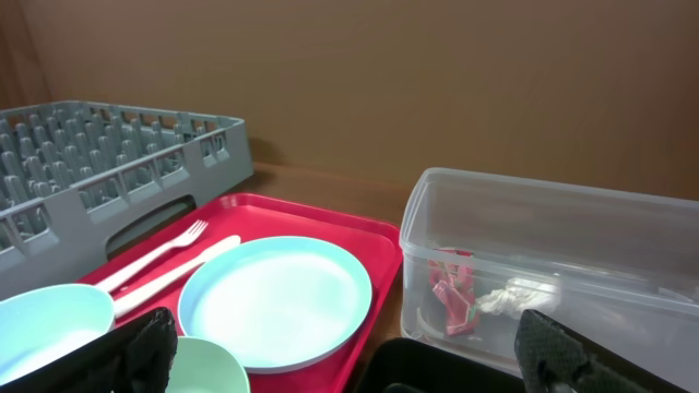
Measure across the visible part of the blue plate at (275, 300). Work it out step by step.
Real size ≈ 17.8 cm
Edge pixels: (178, 305), (369, 305)
Apparent size = 369 − 178 = 191 px
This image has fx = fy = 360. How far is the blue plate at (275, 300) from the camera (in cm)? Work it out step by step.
Depth = focal length × real size ÷ apparent size = 360 × 17.8 ÷ 191 = 33.5 cm
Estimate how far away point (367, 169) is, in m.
0.648
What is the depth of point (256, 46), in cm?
62.4
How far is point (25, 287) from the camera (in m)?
0.337
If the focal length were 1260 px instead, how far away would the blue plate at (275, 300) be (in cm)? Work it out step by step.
Depth = focal length × real size ÷ apparent size = 1260 × 17.8 ÷ 191 = 117.4 cm
